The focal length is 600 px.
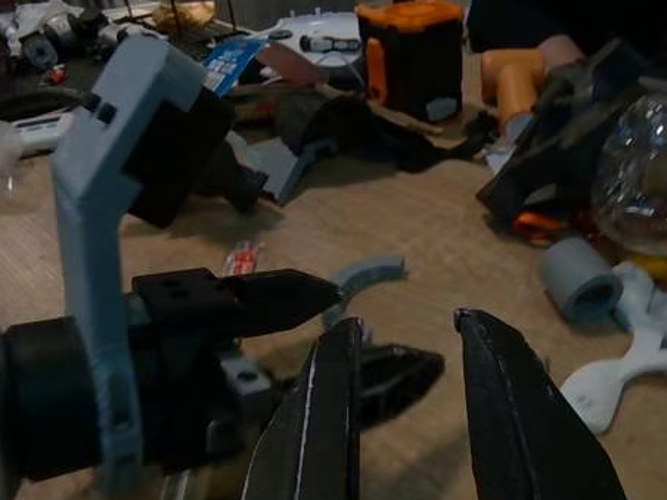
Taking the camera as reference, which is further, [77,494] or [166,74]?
[77,494]

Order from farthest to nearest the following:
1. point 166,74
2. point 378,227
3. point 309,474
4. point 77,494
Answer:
point 378,227
point 77,494
point 166,74
point 309,474

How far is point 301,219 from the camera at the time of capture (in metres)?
0.387

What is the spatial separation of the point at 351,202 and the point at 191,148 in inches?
8.64

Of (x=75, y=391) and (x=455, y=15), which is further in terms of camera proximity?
(x=455, y=15)

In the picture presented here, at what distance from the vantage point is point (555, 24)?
0.580 metres

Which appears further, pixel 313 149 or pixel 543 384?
pixel 313 149

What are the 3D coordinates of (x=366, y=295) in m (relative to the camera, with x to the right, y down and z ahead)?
(0.018, 0.024, 0.317)

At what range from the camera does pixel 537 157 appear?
30.6 centimetres

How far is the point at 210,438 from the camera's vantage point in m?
0.186

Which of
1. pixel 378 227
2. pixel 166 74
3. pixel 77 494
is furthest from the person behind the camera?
pixel 378 227

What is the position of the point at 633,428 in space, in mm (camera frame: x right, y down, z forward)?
(118, 70, 227)

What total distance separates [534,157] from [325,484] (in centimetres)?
27.4

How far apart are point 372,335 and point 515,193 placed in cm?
11.9

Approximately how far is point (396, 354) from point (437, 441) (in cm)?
5.7

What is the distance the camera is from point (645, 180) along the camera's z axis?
24.1 cm

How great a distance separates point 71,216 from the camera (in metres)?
0.177

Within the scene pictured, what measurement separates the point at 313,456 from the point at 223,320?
0.135 metres

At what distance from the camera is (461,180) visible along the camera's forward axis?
1.328 feet

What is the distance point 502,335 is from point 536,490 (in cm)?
3.0

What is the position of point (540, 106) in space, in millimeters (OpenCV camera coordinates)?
(117, -81, 331)

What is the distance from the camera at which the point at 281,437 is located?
75 millimetres

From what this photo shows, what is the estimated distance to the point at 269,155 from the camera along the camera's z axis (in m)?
0.425
